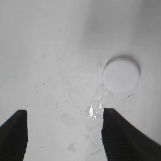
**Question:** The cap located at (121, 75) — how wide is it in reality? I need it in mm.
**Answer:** about 40 millimeters

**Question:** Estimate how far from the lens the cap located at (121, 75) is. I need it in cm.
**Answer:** about 20.9 centimeters

